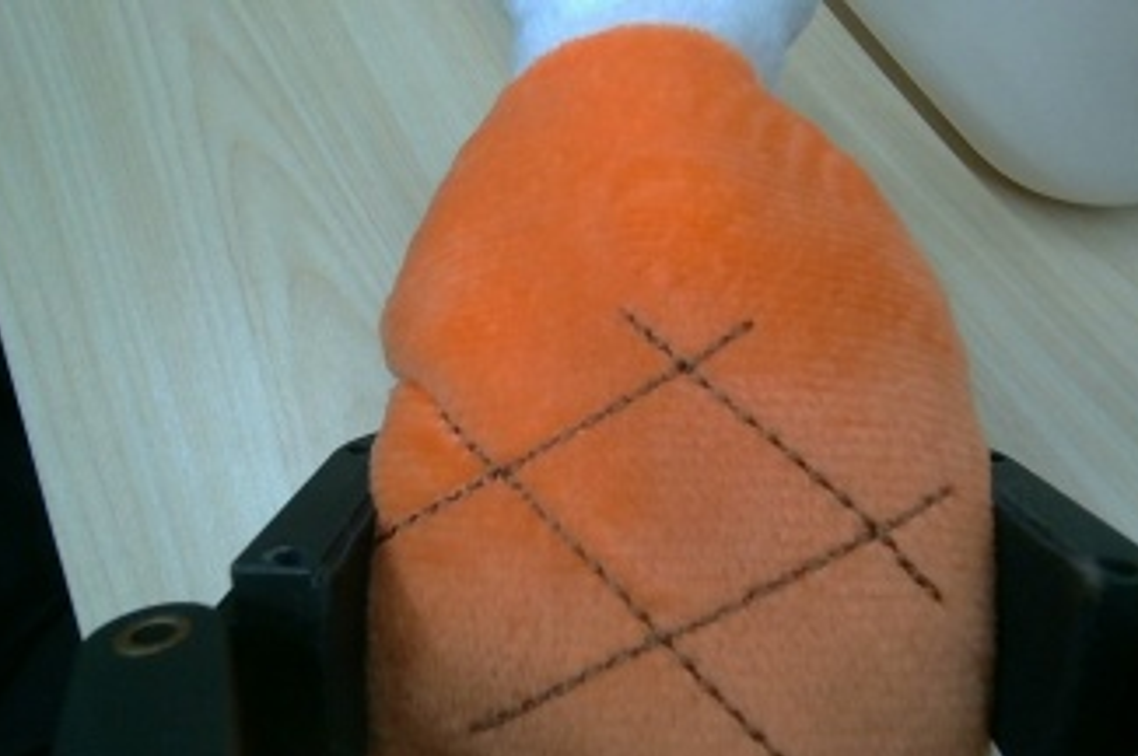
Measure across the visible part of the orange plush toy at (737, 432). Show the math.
Physical span: about 6.0 cm
Edge pixels: (383, 432), (978, 432)
Span in the image = 978 - 383 = 595 px
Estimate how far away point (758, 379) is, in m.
0.07
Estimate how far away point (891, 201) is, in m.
0.17
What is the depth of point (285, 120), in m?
0.19
